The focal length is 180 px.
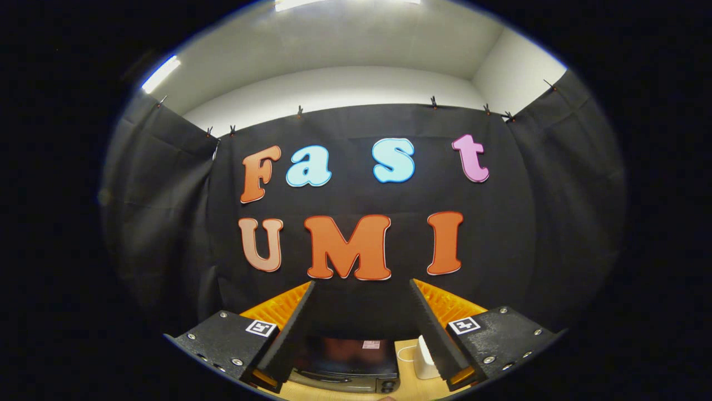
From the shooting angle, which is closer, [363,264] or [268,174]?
[363,264]

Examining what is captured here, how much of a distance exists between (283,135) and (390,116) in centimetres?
57.8

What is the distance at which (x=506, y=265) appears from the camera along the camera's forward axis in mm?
587

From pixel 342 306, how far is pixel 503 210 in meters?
0.849

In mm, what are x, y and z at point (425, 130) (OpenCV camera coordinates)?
(306, -424, 756)

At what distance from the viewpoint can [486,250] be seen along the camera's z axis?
24.42 inches

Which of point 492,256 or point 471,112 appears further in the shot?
point 471,112

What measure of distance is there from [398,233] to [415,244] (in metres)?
0.084

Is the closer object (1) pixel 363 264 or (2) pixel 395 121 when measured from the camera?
(1) pixel 363 264

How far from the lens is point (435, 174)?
71.0cm

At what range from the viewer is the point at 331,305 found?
2.172 feet

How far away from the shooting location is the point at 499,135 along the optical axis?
700 millimetres

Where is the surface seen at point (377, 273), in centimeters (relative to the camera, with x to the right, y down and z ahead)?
(6.4, 29.2, 66.2)

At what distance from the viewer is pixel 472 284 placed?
0.600 meters

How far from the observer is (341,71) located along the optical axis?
1.404 meters

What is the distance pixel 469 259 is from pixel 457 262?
5.9 cm

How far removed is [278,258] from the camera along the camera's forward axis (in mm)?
739

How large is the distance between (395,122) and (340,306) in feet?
3.249

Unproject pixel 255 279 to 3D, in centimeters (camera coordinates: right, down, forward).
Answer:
(-54.3, 41.8, 74.8)

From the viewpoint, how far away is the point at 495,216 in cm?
64.2

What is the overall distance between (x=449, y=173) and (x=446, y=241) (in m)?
0.328
